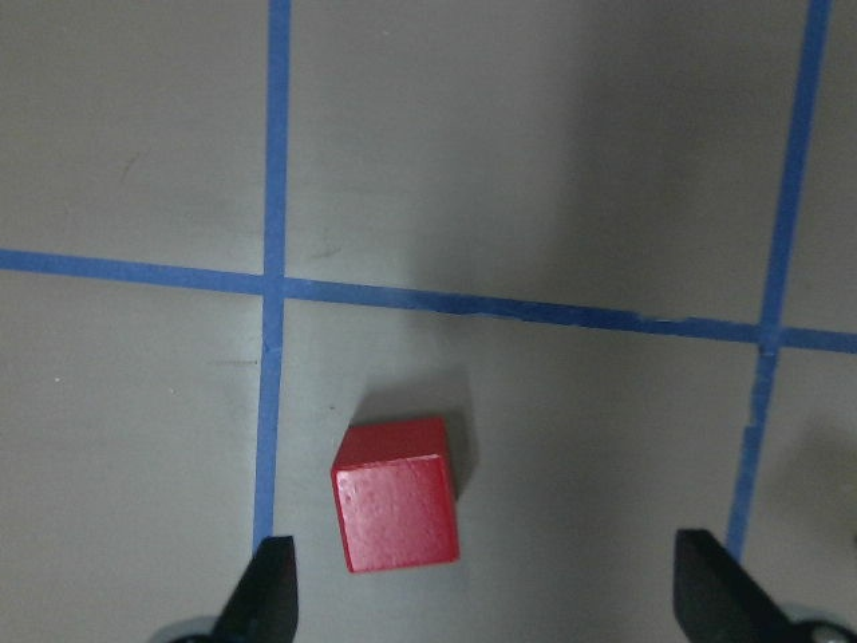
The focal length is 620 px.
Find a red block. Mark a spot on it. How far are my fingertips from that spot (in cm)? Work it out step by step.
Where the fingertips would meet: at (480, 546), depth: about 16.0 cm
Red block: at (391, 474), depth: about 25.9 cm
Forward = object depth - fingertip depth = 25.9 - 16.0 = 9.9 cm
Right of the fingertips: about -2.9 cm
Down from the fingertips: about 0.5 cm
Straight-line distance = sqrt(forward^2 + right^2 + down^2) = sqrt(9.9^2 + (-2.9)^2 + 0.5^2) = 10.3 cm
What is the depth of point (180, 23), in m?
0.274
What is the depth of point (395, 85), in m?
0.277
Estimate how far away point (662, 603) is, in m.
0.319
